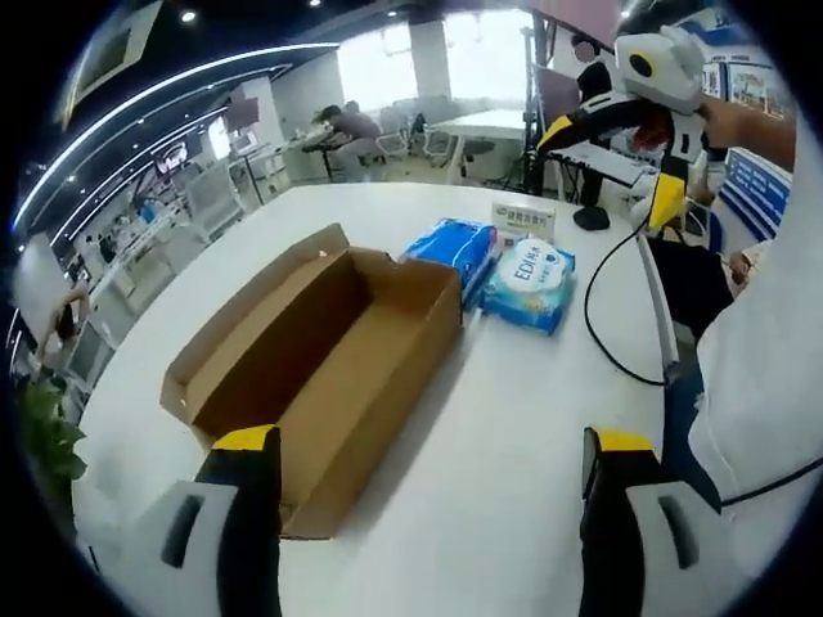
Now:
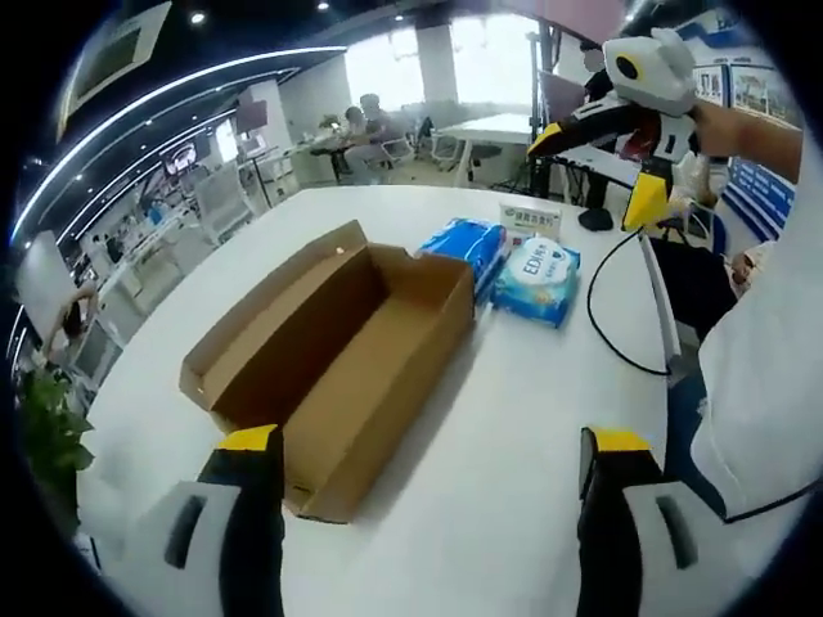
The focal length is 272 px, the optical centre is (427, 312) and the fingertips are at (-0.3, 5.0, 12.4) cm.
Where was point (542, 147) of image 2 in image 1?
[551, 141]
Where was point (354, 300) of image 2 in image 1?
[335, 306]
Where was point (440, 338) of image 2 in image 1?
[425, 348]
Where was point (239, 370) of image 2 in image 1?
[222, 379]
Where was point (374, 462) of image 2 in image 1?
[359, 473]
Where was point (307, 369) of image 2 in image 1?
[289, 379]
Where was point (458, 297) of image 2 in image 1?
[444, 304]
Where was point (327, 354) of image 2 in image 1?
[309, 363]
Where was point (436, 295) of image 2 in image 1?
[421, 301]
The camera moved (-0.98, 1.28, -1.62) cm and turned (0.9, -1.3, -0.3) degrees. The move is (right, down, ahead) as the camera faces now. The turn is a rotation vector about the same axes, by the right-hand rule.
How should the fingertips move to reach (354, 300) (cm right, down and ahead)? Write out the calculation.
Same point in image 1: (335, 306)
Lens distortion: too large to triangulate
Depth by eye ≈ 35.4 cm
Right of the camera ≈ -9.8 cm
Down from the camera ≈ -1.6 cm
From the fingertips = (right, down, depth) - fingertips = (-9.8, -1.6, 35.4) - (-0.3, 5.0, 12.4) = (-9.5, -6.6, 23.0) cm
Would the fingertips close on that exact spot? no
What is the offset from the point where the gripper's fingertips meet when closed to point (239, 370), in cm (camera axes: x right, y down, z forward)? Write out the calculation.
Same point in image 1: (222, 379)
Lens distortion: too large to triangulate
Depth by eye ≈ 22.7 cm
Right of the camera ≈ -19.4 cm
Down from the camera ≈ 6.1 cm
From the fingertips = (right, down, depth) - fingertips = (-19.4, 6.1, 22.7) - (-0.3, 5.0, 12.4) = (-19.1, 1.1, 10.3) cm
Would the fingertips close on that exact spot? no
